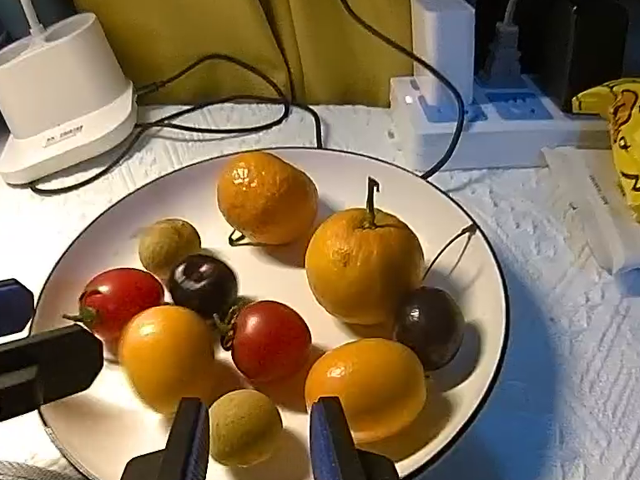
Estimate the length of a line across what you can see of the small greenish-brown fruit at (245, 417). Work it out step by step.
Actual size ≈ 2.4 cm
Edges: (245, 388), (247, 467)
Size in pixels = √((247 - 245)² + (467 - 388)²) = 79 px
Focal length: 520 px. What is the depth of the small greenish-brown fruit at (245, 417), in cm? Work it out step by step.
Distance from the camera = focal length × actual size / size in pixels = 520 × 2.4 / 79 = 15.8 cm
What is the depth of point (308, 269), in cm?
18.6
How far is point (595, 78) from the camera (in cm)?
21.9
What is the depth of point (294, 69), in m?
0.330
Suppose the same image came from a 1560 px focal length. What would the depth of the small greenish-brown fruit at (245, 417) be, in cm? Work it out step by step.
Distance from the camera = focal length × actual size / size in pixels = 1560 × 2.4 / 79 = 47.4 cm
